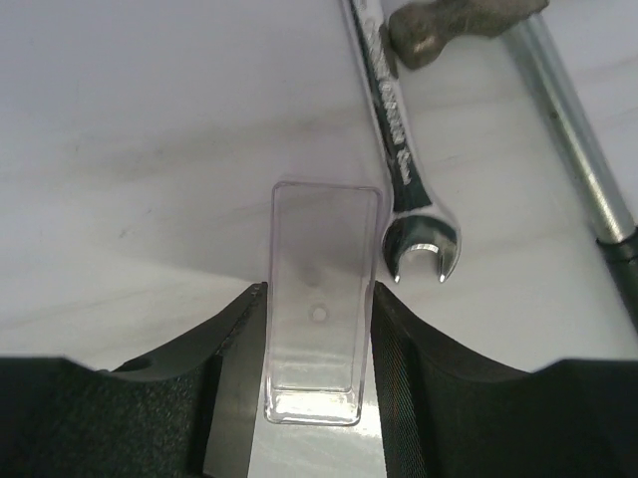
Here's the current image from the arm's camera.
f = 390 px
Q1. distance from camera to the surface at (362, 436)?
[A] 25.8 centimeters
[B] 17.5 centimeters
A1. B

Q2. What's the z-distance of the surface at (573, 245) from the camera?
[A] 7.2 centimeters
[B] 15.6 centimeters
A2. B

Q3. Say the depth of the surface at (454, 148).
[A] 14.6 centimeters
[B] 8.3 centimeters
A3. A

